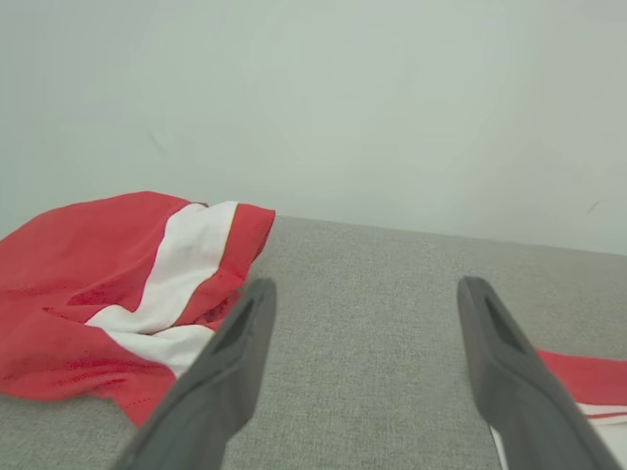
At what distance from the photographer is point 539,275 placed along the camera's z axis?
0.366m

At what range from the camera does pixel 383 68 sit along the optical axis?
0.545 metres

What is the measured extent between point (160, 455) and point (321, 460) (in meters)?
0.163

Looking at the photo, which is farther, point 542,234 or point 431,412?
point 542,234

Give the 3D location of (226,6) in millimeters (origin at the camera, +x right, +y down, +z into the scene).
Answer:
(-96, -259, 549)

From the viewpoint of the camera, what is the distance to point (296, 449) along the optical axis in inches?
8.39

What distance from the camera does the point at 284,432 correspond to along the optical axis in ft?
0.731

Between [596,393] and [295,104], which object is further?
[295,104]

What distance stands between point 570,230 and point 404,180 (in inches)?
9.24

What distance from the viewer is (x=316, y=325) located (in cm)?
29.5

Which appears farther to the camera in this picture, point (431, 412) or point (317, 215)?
point (317, 215)

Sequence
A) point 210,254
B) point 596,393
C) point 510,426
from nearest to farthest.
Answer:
point 510,426, point 596,393, point 210,254

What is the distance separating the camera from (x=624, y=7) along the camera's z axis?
1.575 feet

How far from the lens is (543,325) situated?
11.65 inches

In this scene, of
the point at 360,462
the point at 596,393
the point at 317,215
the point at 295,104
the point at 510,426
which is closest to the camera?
the point at 510,426

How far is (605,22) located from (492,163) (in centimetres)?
19.2

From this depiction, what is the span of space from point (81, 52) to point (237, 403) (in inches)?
24.66

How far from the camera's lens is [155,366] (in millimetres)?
241

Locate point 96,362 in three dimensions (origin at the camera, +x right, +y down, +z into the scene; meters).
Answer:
(-0.110, 0.065, 0.236)

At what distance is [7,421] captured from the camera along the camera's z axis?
23.4cm

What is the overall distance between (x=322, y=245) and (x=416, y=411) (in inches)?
7.86

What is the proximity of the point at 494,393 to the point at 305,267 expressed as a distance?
0.287 m

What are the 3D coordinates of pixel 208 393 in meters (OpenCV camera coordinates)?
(-0.018, 0.027, 0.078)
